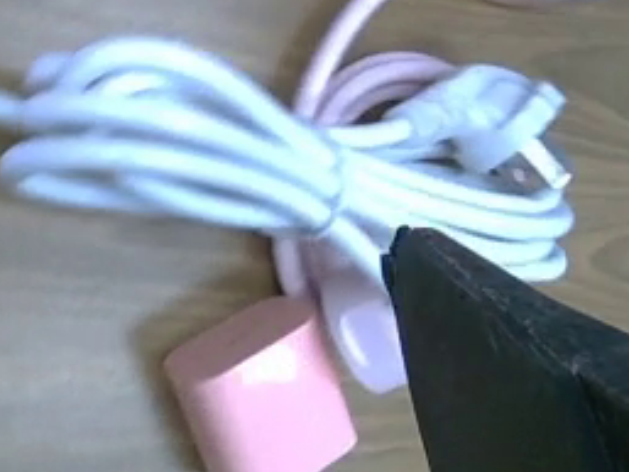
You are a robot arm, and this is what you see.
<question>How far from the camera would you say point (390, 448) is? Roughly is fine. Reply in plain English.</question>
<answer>About 32 centimetres.</answer>
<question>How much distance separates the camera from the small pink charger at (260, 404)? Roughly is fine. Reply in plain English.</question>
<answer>It's 26 centimetres away.</answer>
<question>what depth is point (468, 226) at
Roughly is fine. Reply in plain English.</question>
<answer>It's about 26 centimetres away.</answer>
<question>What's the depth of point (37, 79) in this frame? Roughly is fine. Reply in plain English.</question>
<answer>Maybe 20 centimetres.</answer>
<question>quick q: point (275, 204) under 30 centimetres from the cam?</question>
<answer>Yep.</answer>
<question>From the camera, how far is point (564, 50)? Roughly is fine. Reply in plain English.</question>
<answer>I'd say 35 centimetres.</answer>
